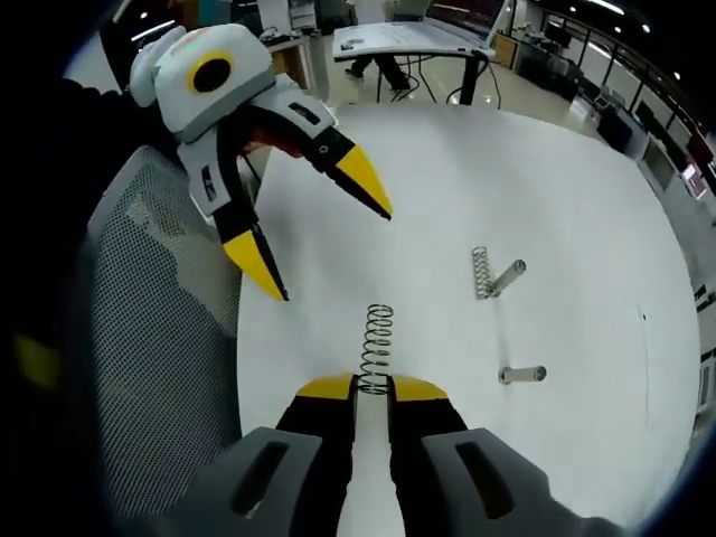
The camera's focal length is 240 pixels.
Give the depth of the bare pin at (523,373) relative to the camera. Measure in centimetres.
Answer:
14.8 cm
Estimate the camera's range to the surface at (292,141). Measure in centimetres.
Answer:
14.0 cm
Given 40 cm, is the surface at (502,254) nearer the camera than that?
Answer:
yes
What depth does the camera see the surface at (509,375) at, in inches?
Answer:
6.6 in
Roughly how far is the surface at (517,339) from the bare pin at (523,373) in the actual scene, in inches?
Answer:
2.1 in
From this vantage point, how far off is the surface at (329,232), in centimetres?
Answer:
25.4 cm
